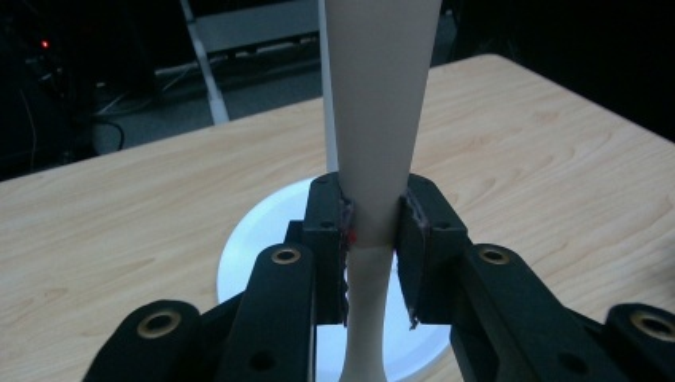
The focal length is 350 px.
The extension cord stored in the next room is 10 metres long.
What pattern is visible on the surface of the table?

Light wood grain

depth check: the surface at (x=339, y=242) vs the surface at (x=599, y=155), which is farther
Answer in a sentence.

Of the surface at (x=339, y=242) and the surface at (x=599, y=155), the more distant from the viewpoint is the surface at (x=599, y=155).

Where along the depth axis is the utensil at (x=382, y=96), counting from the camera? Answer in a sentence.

Along the camera's viewing axis, the utensil at (x=382, y=96) is 7.0 cm out.

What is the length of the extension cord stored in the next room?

10 metres

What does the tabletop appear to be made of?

The tabletop appears to be made of wood or a wood-effect laminate.

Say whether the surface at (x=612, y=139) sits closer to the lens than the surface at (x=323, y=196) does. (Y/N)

N.

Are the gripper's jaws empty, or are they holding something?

Holding something

